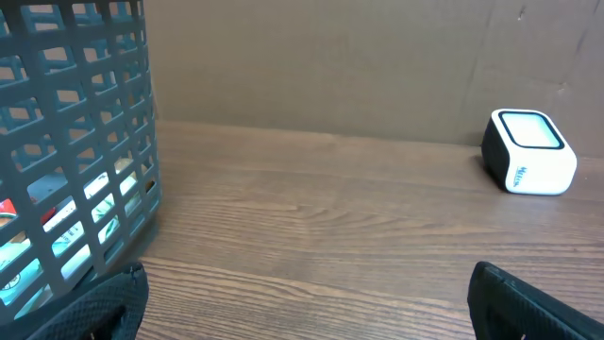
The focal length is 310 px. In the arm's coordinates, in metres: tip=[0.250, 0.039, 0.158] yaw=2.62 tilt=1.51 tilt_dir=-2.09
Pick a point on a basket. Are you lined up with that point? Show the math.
Basket: at (78, 94)
Going straight down, the gripper lands: below the picture
Offset right in the picture ≈ -0.157 m
Offset up in the picture ≈ 0.143 m
Picture right, in the arm's axes = (cos(yaw), sin(yaw)) = (cos(2.62), sin(2.62)) = (-0.867, 0.498)
Picture up, in the arm's axes = (-sin(yaw), cos(yaw)) = (-0.498, -0.867)
Move = offset right * picture right + offset up * picture up = -0.157 * (-0.867, 0.498) + 0.143 * (-0.498, -0.867) = (0.065, -0.202) m
Target = tip + move = (0.250, 0.039) + (0.065, -0.202) = (0.315, -0.163) m
Length of the move = sqrt(0.065^2 + (-0.202)^2) = 0.212 m
Lined up (within 0.02 m)? 0.212 >= 0.02, so no
